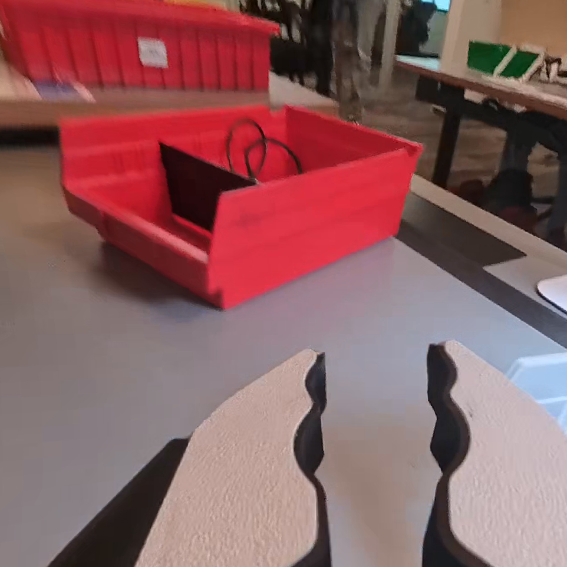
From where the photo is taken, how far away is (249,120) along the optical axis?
0.638 m

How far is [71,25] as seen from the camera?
85.9 centimetres

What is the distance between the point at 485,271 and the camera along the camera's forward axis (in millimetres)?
524

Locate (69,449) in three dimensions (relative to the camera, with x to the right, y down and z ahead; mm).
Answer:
(-122, 101, 297)

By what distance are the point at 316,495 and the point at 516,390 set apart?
0.053m

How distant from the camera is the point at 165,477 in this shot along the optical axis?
0.280ft

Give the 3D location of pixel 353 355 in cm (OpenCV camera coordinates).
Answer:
(6.0, 6.0, 38.0)

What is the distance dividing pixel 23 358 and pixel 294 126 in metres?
0.437

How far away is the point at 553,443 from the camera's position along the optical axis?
0.258 ft

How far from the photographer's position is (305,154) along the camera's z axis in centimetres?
67.0

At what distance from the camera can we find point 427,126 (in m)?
4.749

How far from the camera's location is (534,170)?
3624 millimetres

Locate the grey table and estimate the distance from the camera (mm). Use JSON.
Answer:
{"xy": [73, 370], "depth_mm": 363}
